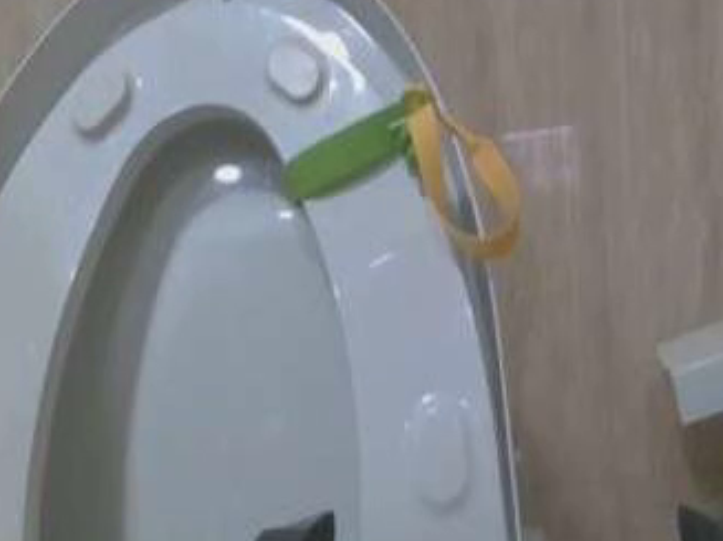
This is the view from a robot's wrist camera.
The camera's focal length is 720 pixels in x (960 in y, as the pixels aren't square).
Let me check the distance from point (690,96) to point (284,27). I need it in centimetres. Return JSON. Answer: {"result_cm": 40.1}
I'd like the distance from the camera to point (551,250). I need it in centimetres. Return JSON. Answer: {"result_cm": 68.4}
I'd like the distance from the camera to point (690,96). I need it in centimetres. Return JSON. Answer: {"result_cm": 65.4}
Q: distance between point (96,133) and point (308,380), in centimetres? Return JSON. Answer: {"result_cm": 18.1}
